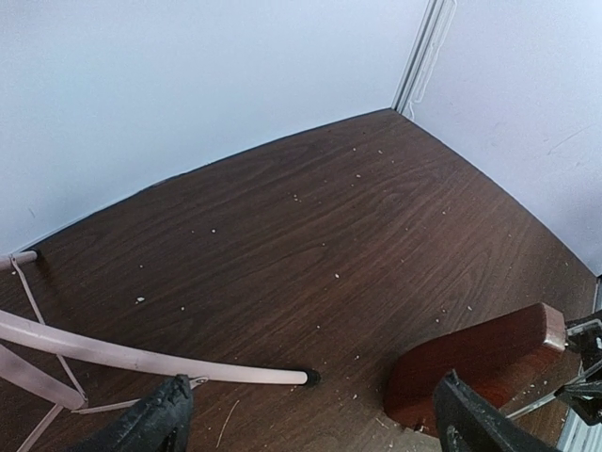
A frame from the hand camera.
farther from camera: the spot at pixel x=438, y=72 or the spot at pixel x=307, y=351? the spot at pixel x=438, y=72
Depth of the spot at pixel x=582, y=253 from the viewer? around 59.0 cm
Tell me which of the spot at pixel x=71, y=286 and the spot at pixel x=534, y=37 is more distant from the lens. the spot at pixel x=534, y=37
